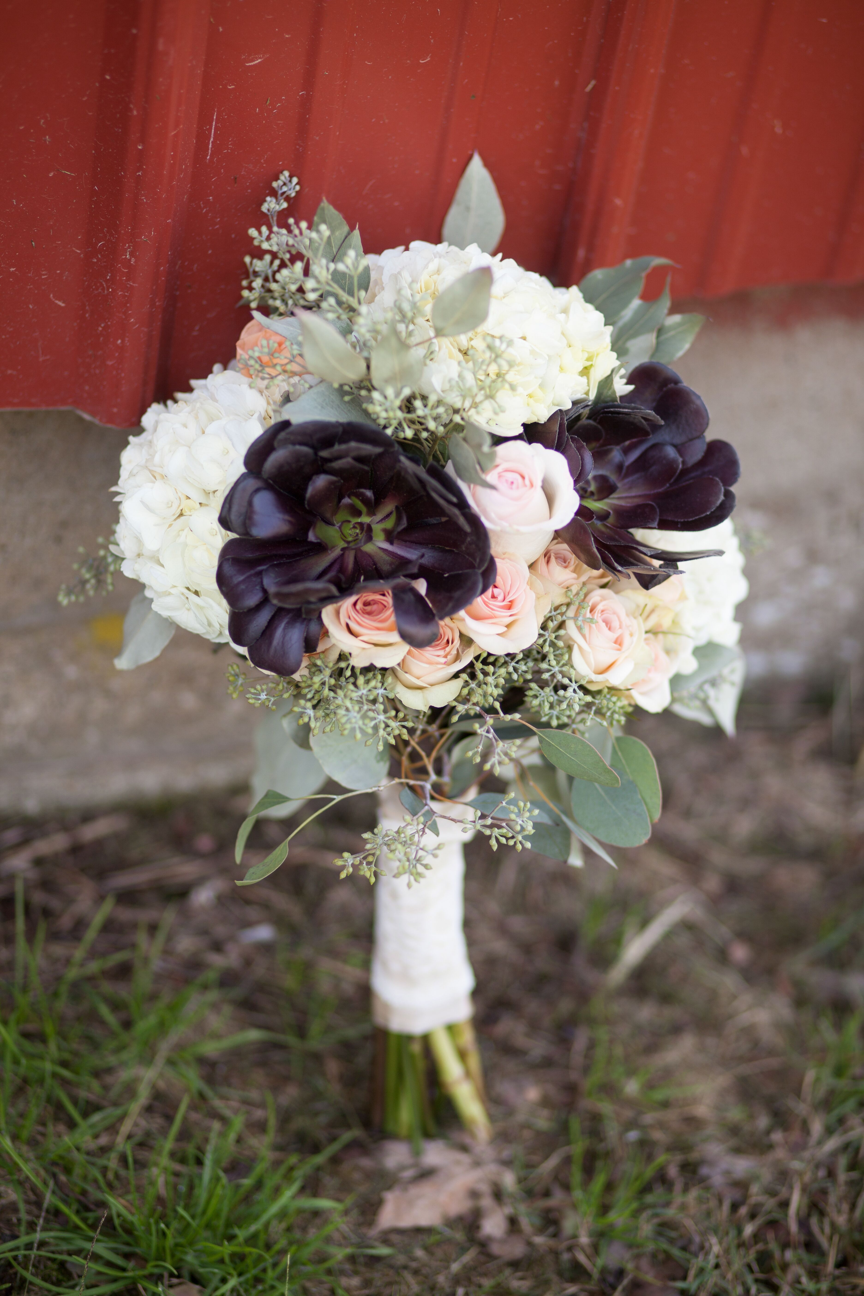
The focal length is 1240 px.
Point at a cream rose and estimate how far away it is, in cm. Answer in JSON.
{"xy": [525, 499], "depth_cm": 46.7}
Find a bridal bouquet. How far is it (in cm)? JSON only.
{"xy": [443, 568], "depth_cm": 47.6}
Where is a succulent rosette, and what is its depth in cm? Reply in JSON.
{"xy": [341, 539], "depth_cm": 48.5}
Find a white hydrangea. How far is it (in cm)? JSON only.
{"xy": [185, 495], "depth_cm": 49.8}
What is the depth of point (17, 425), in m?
0.69
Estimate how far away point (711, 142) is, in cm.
68.1
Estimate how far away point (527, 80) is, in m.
0.61
